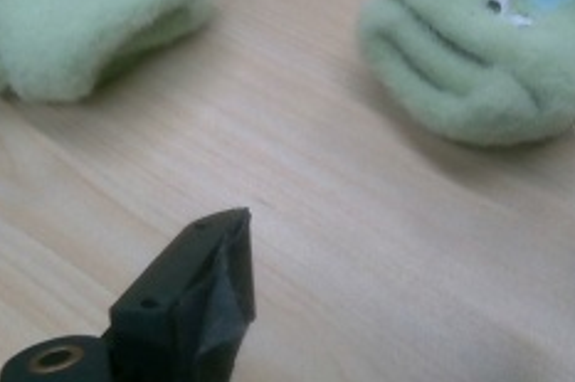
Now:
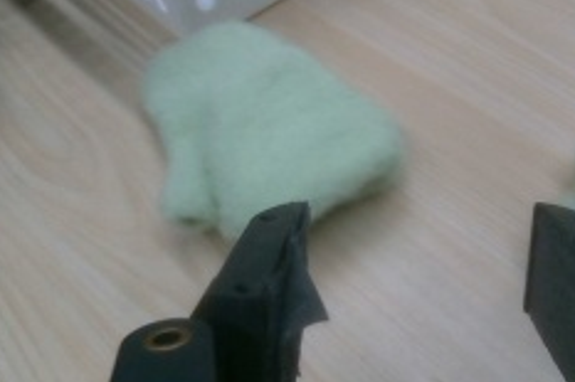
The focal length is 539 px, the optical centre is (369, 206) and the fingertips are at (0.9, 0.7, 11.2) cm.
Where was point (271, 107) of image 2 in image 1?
out of view
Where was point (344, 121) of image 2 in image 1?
out of view
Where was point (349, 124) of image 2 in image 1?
out of view
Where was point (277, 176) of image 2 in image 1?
[59, 13]
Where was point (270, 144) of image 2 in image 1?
out of view
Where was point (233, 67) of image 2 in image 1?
out of view
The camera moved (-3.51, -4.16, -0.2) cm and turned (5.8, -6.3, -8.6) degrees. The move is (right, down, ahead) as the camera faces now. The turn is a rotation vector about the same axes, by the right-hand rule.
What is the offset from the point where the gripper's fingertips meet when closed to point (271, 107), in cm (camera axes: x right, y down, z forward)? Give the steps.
In image 1: out of view, so can't triangulate
Estimated depth ~ 19.2 cm
Right of the camera = (x - centre x) * depth / focal length = (271 - 369) * 19.2 / 539 = -3.5 cm
Down from the camera = (y - centre y) * depth / focal length = (107 - 206) * 19.2 / 539 = -3.5 cm
Offset = (right, down, depth) - fingertips = (-3.5, -3.5, 19.2) - (0.9, 0.7, 11.2) = (-4.4, -4.2, 8.0) cm
Would the fingertips close on that exact spot? no
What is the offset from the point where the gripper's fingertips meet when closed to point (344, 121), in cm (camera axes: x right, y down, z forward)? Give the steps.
In image 1: out of view, so can't triangulate
Estimated depth ~ 18.7 cm
Right of the camera = (x - centre x) * depth / focal length = (344 - 369) * 18.7 / 539 = -0.9 cm
Down from the camera = (y - centre y) * depth / focal length = (121 - 206) * 18.7 / 539 = -2.9 cm
Offset = (right, down, depth) - fingertips = (-0.9, -2.9, 18.7) - (0.9, 0.7, 11.2) = (-1.8, -3.6, 7.5) cm
Would the fingertips close on that exact spot? no
